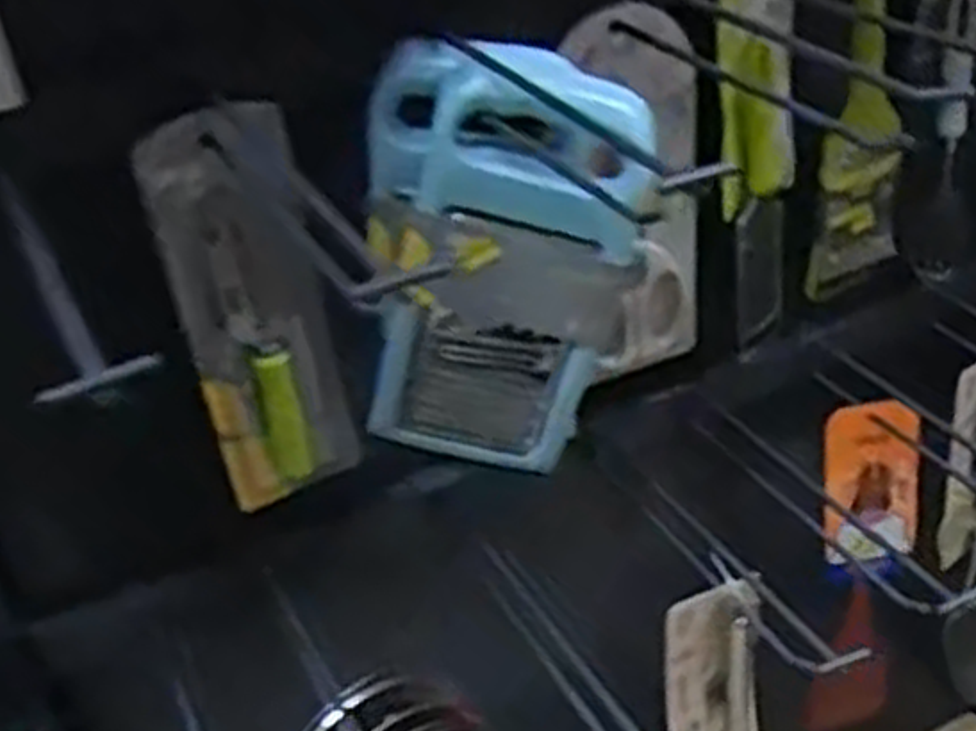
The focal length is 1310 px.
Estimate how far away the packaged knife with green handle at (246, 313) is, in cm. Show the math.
Edge pixels: (186, 113), (303, 488)
True size ≈ 24.7 cm
Apparent size = sqrt((303 - 186)^2 + (488 - 113)^2) = 393 px
Distance = focal length * true size / apparent size = 1310 * 24.7 / 393 = 82.3 cm
